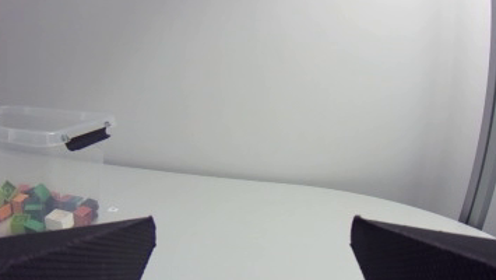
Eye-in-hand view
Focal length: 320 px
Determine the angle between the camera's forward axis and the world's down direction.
79 degrees
